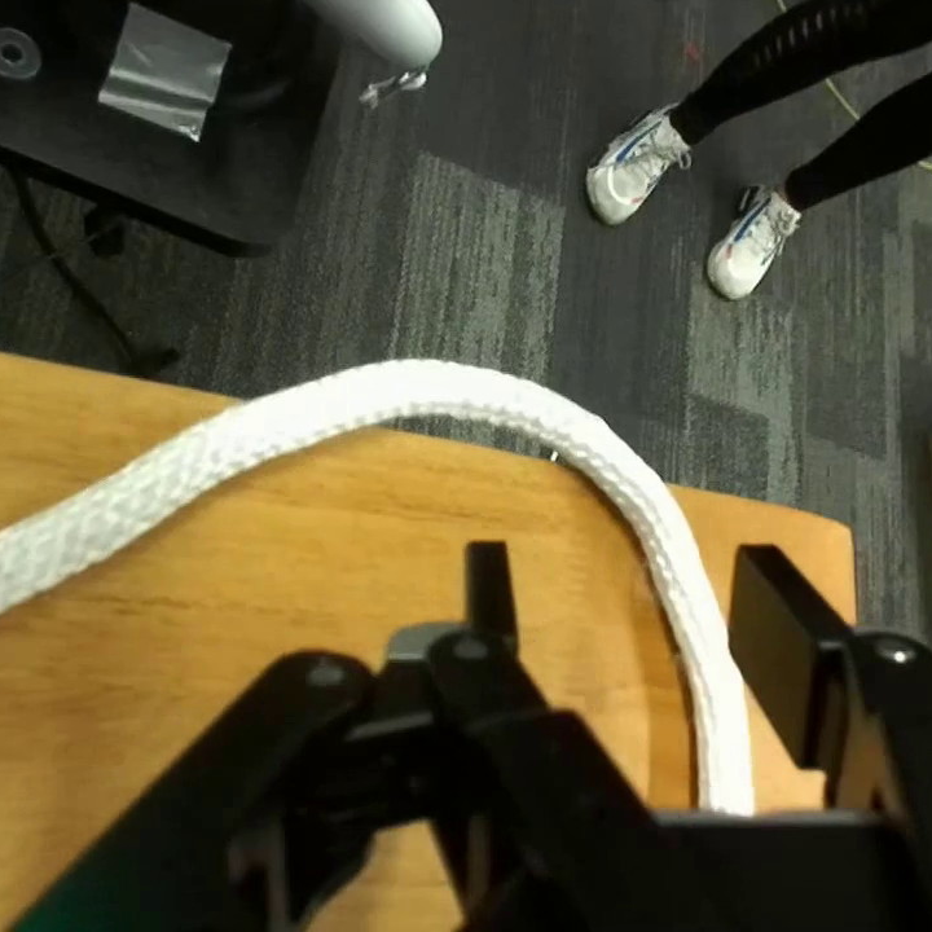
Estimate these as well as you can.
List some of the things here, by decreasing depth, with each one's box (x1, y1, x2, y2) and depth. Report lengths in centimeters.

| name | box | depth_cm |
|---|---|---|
| white sneaker | [707, 186, 800, 300] | 146.6 |
| white sneaker | [586, 105, 690, 225] | 138.2 |
| clear plastic bag | [98, 3, 232, 142] | 36.7 |

